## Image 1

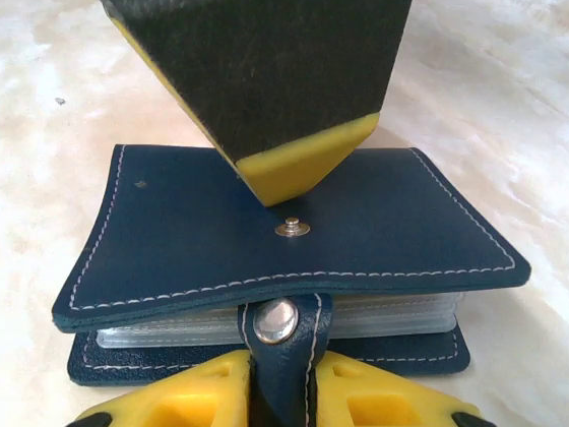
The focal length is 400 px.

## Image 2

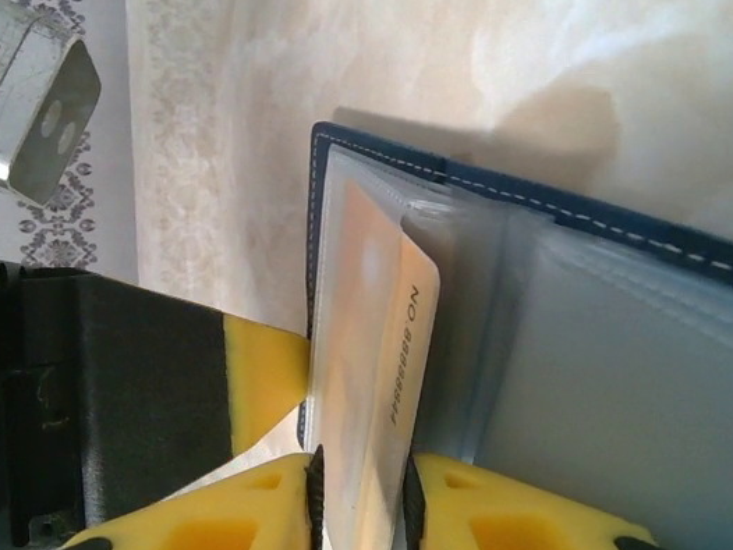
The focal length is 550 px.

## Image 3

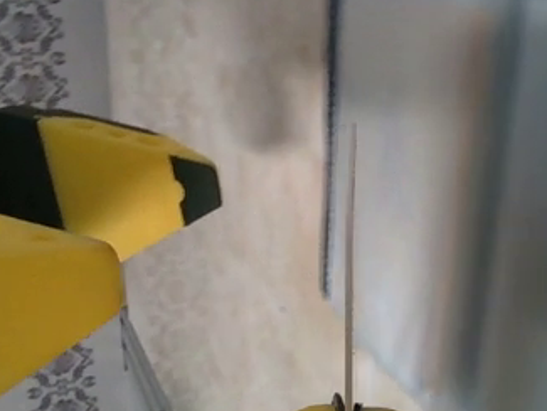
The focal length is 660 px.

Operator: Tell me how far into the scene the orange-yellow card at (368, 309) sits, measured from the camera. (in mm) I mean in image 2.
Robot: 105
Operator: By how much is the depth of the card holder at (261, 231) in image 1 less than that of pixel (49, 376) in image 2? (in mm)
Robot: 26
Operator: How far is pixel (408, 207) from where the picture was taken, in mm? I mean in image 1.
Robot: 108
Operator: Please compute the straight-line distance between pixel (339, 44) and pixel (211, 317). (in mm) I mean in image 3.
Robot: 233
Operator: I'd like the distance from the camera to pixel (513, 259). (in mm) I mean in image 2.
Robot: 92
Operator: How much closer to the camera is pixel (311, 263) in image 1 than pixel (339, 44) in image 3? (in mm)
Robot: 87
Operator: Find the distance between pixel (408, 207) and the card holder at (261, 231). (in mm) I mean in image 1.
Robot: 41
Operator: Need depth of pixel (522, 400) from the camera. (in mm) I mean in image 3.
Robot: 117
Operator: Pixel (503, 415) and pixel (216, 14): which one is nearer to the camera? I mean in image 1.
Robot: pixel (216, 14)
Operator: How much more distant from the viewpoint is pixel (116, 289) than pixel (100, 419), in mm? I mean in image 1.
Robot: 20
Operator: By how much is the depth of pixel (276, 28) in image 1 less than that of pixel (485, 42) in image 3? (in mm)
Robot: 47
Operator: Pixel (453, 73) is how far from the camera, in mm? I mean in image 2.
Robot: 107
